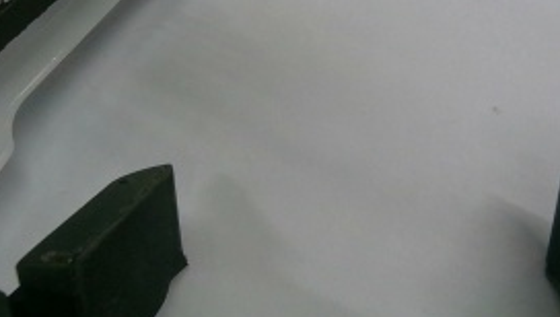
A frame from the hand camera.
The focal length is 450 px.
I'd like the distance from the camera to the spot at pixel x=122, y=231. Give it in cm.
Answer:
7.0 cm
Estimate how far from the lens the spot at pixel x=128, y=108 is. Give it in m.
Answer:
0.127 m
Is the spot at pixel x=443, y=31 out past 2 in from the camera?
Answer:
yes
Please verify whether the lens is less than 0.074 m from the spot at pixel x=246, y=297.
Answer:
no
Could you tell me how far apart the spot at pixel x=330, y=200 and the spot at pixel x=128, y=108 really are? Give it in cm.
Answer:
6.1 cm
